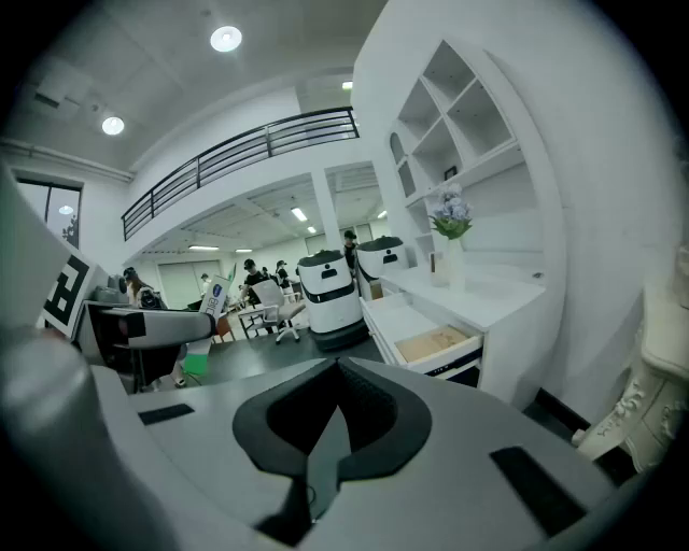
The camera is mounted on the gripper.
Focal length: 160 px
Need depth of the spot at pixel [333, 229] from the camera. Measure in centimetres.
242.4 cm.

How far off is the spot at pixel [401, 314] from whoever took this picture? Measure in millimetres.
812 mm.

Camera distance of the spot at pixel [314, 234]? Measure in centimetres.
455.2 cm.

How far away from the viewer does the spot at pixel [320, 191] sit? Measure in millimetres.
2333 mm.

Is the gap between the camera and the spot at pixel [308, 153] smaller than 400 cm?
Yes.

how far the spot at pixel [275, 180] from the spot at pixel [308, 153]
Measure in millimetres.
701 mm.

